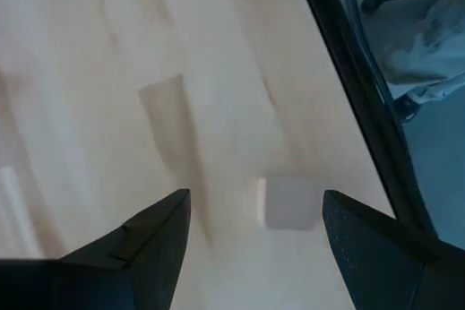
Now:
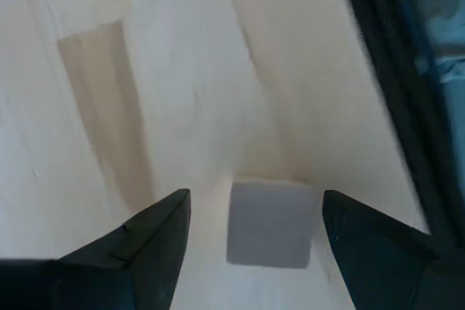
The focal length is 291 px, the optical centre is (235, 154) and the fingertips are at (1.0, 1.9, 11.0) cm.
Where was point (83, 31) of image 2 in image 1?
[156, 83]
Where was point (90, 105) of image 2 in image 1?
[161, 134]
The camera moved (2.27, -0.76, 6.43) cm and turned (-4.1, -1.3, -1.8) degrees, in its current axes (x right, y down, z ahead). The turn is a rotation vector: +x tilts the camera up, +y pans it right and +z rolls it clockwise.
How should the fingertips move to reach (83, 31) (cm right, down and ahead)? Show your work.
Same point in image 1: (156, 83)
Lens distortion: small
Without the rotation = (156, 83) rotated by (4.1, 1.3, 1.8) degrees = (164, 59)
Disparity in x = 164 - 83 = 81 px
Pixels from centre = 164 - 235 = -71 px
Depth = (focal length · move right - pixels from centre · move ahead) / disparity = (291 · 2.27 - (-71) · 6.43) / 81 = (660.57 - (-456.53)) / 81 = 1117.1 / 81 = 13.8 cm
Right of the camera = (x - centre x) · depth / focal length = (83 - 235) · 13.8 / 291 = -7.2 cm
Down from the camera = (y - centre y) · depth / focal length = (31 - 154) · 13.8 / 291 = -5.8 cm
From the fingertips = (right, down, depth) - fingertips = (-7.2, -5.8, 13.8) - (1.0, 1.9, 11.0) = (-8.2, -7.7, 2.8) cm
Between the fingers? no
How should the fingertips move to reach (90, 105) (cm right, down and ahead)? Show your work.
Same point in image 1: (161, 134)
Lens distortion: small
Without the rotation = (161, 134) rotated by (4.1, 1.3, 1.8) degrees = (168, 111)
Disparity in x = 168 - 90 = 78 px
Pixels from centre = 168 - 235 = -67 px
Depth = (focal length · move right - pixels from centre · move ahead) / disparity = (291 · 2.27 - (-67) · 6.43) / 78 = (660.57 - (-430.81)) / 78 = 1091.38 / 78 = 14.0 cm
Right of the camera = (x - centre x) · depth / focal length = (90 - 235) · 14.0 / 291 = -7.0 cm
Down from the camera = (y - centre y) · depth / focal length = (105 - 154) · 14.0 / 291 = -2.4 cm
From the fingertips = (right, down, depth) - fingertips = (-7.0, -2.4, 14.0) - (1.0, 1.9, 11.0) = (-8.0, -4.3, 3.0) cm
Between the fingers? no
